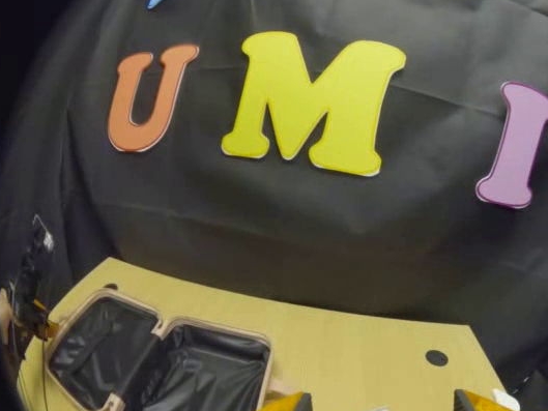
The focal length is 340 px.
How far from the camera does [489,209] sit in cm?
67.3

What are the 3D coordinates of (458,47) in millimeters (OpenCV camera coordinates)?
(359, -430, 612)

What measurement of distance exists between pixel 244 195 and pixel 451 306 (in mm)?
599

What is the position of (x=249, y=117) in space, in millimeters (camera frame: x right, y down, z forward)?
(-63, -218, 727)

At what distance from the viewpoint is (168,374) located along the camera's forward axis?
47.9 centimetres

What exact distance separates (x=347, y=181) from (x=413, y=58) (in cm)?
34.6

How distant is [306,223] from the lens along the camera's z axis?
75.0 cm

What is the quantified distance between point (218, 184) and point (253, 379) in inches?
18.37

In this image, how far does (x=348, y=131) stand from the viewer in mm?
697

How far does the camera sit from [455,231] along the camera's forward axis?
69.6 cm

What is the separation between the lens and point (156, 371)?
1.552 ft

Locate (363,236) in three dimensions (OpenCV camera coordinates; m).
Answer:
(0.196, 0.075, 0.730)

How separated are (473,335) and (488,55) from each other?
0.802 metres

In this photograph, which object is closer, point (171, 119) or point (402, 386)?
point (402, 386)

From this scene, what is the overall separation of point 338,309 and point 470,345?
1.161 ft

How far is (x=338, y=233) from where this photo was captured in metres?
0.741

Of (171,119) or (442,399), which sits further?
(171,119)

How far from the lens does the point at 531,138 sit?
60.9 centimetres

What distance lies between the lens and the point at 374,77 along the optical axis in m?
0.664

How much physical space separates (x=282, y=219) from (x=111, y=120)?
559 mm

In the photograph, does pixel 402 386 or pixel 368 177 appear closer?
pixel 402 386
